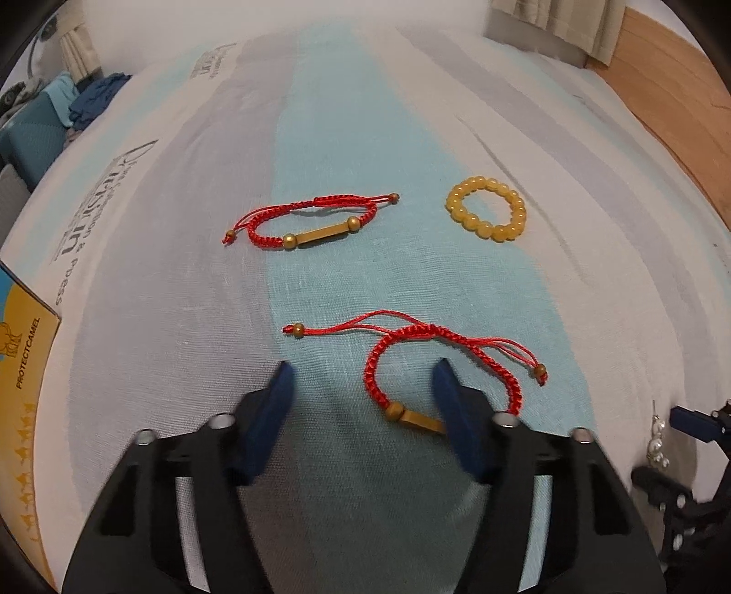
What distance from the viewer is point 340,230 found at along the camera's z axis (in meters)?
0.152

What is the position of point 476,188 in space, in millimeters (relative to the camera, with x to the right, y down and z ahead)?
(83, -82, 183)

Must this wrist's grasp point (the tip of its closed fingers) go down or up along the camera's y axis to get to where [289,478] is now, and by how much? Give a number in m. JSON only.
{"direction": "down", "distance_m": 0.036}

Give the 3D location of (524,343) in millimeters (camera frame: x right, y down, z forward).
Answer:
(80, 22, 123)

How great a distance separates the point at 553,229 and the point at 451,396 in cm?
16.0

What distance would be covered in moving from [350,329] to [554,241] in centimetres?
15.4

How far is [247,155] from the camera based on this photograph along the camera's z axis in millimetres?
207

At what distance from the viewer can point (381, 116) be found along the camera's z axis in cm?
25.1

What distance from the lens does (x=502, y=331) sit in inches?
4.96

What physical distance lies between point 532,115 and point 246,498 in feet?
1.764

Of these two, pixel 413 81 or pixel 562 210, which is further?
pixel 413 81

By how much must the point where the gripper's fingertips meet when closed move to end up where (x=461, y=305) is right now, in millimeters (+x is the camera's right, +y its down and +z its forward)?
(48, -32, 3)

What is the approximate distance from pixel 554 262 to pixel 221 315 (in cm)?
19.8

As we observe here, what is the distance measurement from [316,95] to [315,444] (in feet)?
1.223

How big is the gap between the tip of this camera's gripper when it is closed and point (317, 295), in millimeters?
43

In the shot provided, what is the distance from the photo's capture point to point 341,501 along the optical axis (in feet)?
0.291

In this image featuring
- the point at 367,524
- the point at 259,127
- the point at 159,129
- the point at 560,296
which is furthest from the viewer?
the point at 159,129

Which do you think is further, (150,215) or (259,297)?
(150,215)

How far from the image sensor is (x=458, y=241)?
15.5cm

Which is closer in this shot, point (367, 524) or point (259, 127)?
point (367, 524)

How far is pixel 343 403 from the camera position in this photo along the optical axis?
109mm

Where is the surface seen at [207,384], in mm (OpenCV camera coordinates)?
(-71, 38, 109)

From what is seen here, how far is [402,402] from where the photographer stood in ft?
0.359

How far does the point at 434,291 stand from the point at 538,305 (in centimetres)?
6.2

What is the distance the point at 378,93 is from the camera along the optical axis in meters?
0.294

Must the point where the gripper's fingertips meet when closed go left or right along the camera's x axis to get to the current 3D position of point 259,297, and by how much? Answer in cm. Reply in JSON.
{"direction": "left", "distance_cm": 5.2}

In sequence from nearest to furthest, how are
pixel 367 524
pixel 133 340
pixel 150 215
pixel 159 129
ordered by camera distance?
pixel 367 524
pixel 133 340
pixel 150 215
pixel 159 129
